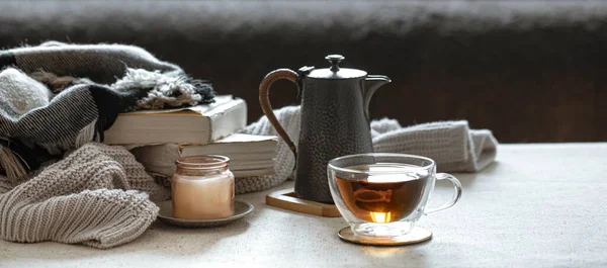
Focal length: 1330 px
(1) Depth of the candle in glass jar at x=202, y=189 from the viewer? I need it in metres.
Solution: 1.43
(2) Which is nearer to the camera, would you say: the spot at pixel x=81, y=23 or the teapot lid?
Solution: teapot lid
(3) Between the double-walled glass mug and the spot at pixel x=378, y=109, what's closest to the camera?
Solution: double-walled glass mug
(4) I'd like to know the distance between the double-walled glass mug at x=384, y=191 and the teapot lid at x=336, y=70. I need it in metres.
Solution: 0.22
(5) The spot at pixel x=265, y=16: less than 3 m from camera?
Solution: Yes
